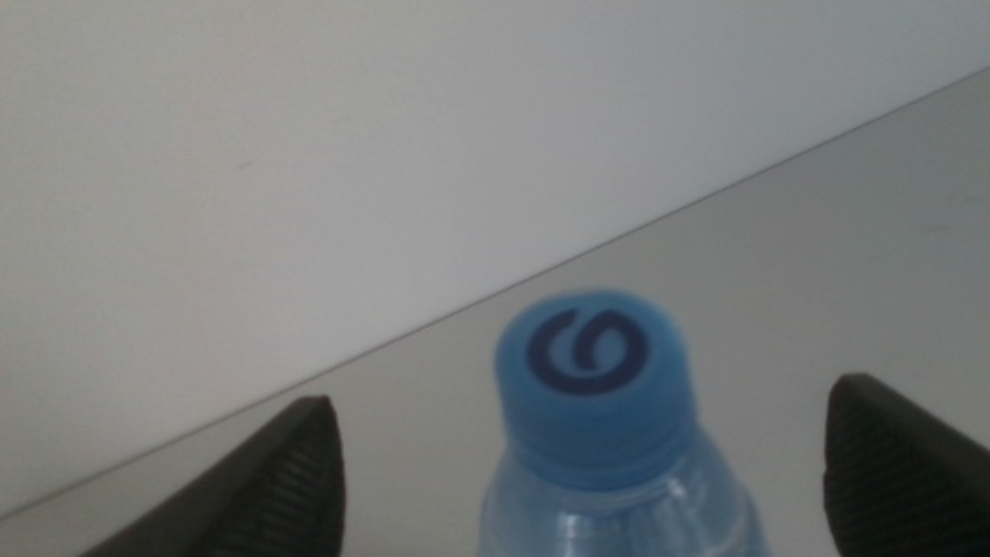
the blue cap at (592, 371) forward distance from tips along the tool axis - 213 millimeters
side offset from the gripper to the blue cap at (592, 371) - right: 9 millimeters
